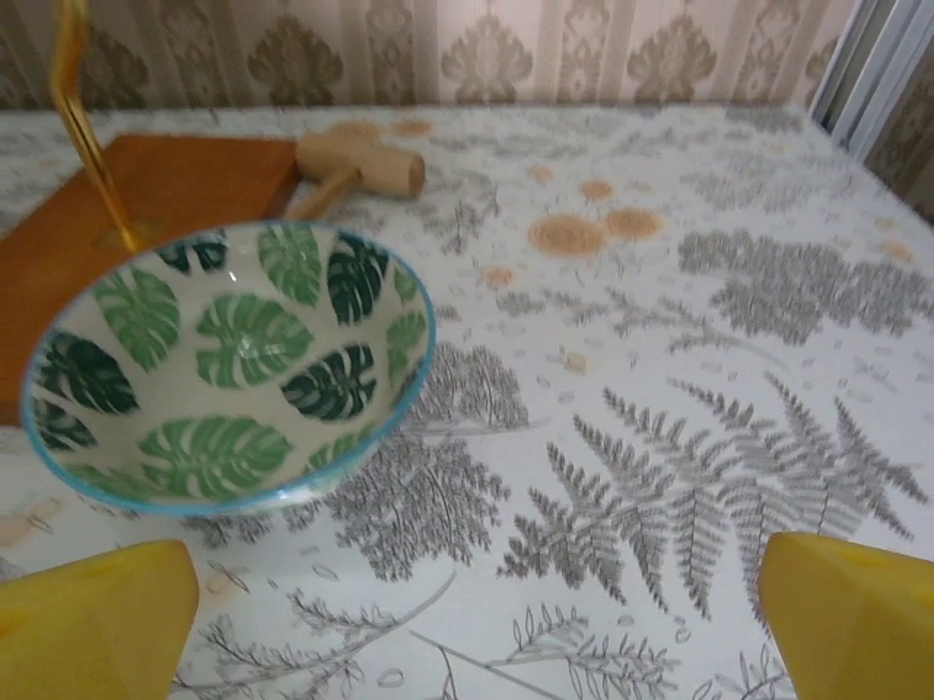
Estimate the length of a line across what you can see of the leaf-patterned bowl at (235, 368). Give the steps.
Actual size ~ 11.7 cm
Edges: (23, 395), (433, 344)
Apparent size = sqrt((433 - 23)**2 + (395 - 344)**2) = 413 px
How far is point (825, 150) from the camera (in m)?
0.391
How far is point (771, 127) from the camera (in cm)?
41.3
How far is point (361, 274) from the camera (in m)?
0.215
